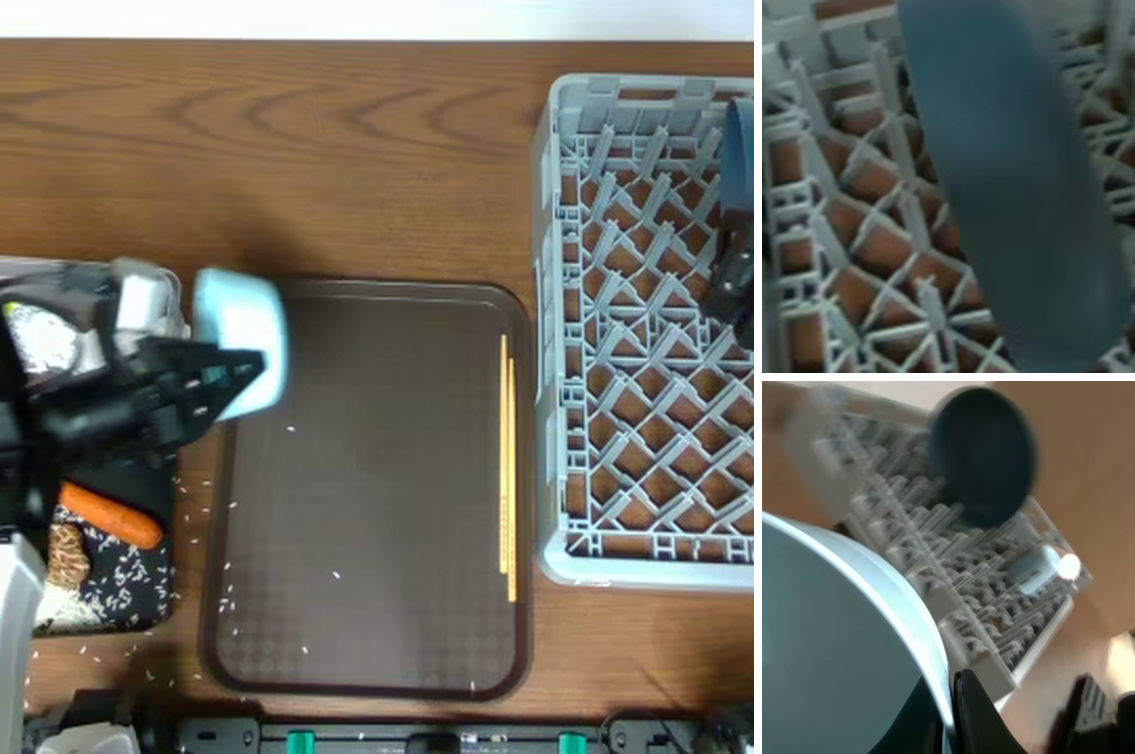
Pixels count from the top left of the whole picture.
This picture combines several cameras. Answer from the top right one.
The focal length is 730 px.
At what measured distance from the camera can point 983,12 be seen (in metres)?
0.265

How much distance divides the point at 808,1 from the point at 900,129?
106mm

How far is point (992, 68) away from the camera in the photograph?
0.252 m

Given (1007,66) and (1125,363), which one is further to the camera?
(1125,363)

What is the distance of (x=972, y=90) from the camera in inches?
9.79

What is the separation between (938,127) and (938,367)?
232mm

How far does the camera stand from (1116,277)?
0.275 metres

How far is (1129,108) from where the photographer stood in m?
0.504

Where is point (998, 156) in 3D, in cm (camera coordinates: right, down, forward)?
(1.6, -1.0, 24.5)

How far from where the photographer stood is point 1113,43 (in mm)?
524

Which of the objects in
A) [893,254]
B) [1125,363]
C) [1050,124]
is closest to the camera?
[1050,124]

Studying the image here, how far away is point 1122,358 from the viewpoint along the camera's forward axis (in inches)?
17.37

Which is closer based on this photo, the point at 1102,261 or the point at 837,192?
the point at 1102,261

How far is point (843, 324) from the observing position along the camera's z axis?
17.88 inches

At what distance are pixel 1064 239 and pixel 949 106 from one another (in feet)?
0.195

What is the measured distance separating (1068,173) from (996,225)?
0.101 feet

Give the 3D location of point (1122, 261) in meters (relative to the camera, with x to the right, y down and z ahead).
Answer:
(0.064, 0.027, 0.279)
